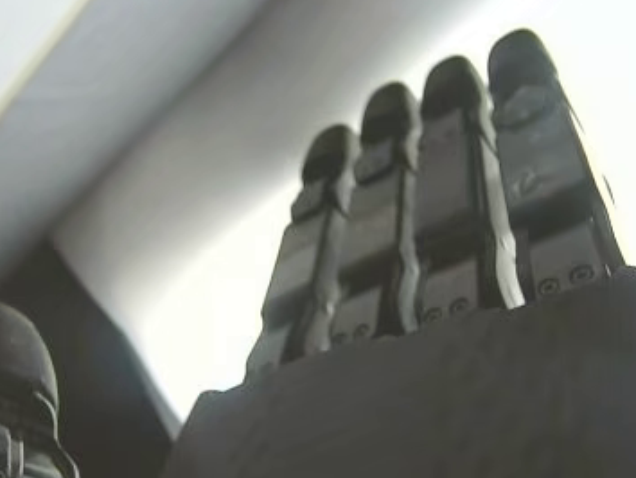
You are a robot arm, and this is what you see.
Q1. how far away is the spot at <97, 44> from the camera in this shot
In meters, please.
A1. approx. 0.280 meters

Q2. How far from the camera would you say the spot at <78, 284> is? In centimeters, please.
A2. approx. 47.6 centimeters

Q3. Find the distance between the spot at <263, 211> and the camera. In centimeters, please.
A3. approx. 41.1 centimeters

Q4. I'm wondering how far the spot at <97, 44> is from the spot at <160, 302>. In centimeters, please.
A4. approx. 22.0 centimeters

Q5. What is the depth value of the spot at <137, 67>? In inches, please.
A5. approx. 13.0 inches

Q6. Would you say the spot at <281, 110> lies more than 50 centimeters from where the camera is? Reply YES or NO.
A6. NO

